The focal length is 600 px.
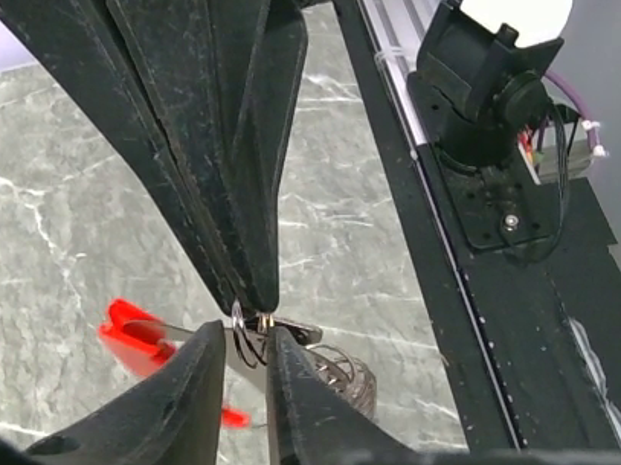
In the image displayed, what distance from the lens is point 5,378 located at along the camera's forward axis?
460mm

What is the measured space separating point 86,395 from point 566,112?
475 mm

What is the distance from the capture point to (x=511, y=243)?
0.485 meters

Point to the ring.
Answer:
[244,345]

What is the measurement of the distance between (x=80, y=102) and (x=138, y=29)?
0.020 metres

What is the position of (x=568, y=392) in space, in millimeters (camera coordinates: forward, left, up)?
(428, -182, -114)

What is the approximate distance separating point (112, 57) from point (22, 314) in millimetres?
443

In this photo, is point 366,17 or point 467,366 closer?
point 467,366

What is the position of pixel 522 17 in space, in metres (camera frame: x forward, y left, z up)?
(0.393, -0.133, 0.135)

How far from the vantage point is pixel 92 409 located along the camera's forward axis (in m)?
0.443

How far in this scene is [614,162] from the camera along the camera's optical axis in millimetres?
526

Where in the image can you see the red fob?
(130, 333)

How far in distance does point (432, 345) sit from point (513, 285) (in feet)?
0.264

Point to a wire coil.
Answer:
[345,377]

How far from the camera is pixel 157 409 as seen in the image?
88 mm

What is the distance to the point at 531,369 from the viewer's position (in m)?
0.438

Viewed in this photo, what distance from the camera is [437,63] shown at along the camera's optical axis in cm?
43.9

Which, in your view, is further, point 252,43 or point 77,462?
point 252,43

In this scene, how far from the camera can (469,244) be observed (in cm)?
49.2
